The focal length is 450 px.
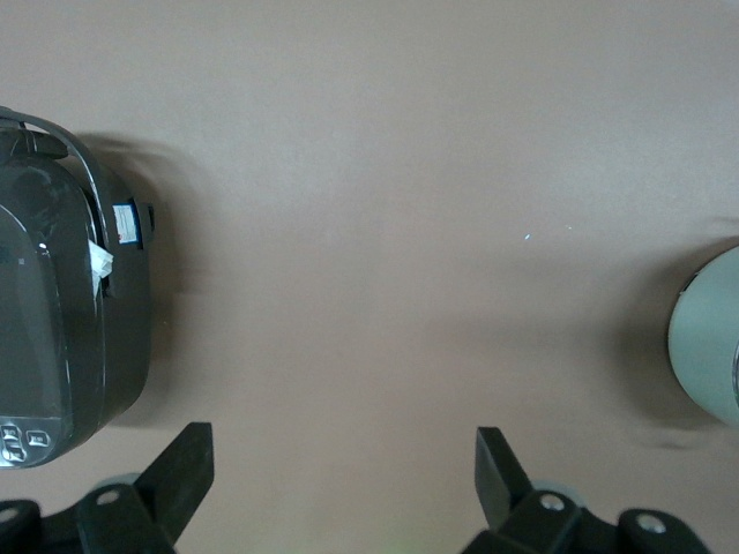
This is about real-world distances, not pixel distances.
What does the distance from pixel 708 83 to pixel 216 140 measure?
0.620 meters

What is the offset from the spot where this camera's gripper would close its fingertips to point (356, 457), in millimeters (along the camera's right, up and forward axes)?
(-15, -197, 495)

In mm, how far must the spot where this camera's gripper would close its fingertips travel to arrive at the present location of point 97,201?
433

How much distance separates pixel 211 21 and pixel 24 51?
252 mm

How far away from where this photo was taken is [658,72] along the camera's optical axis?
543 mm

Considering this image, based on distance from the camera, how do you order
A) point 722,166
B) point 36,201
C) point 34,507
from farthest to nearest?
point 722,166, point 36,201, point 34,507

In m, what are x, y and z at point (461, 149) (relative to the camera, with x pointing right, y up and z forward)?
(0.113, 0.170, 0.572)

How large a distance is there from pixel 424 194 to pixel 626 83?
281 mm

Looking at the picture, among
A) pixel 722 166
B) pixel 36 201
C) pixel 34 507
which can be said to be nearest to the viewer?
pixel 34 507

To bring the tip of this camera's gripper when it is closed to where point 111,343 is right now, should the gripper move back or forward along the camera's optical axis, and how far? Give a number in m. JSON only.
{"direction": "forward", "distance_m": 0.336}

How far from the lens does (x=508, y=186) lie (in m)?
0.577

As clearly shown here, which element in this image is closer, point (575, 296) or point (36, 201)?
point (36, 201)

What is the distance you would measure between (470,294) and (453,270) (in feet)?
0.134

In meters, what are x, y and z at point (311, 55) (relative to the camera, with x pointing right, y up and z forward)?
(-0.078, 0.286, 0.563)

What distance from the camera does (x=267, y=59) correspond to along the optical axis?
56.7cm

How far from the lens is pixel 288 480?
67.3 centimetres

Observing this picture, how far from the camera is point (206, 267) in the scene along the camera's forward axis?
24.43 inches

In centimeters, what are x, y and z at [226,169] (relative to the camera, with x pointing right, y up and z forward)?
(-19.5, 15.1, 59.5)

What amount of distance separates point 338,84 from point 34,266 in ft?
1.294

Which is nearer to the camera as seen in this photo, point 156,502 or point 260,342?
point 156,502

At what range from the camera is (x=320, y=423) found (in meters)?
0.653

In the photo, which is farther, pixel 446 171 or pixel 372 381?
pixel 372 381

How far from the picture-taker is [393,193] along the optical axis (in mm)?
587

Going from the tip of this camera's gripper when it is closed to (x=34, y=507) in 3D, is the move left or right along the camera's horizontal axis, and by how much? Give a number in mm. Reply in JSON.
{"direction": "left", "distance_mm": 67}

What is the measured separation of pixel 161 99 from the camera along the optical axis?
0.583 meters

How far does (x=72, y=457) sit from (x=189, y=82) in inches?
23.19

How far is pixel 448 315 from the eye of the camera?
612mm
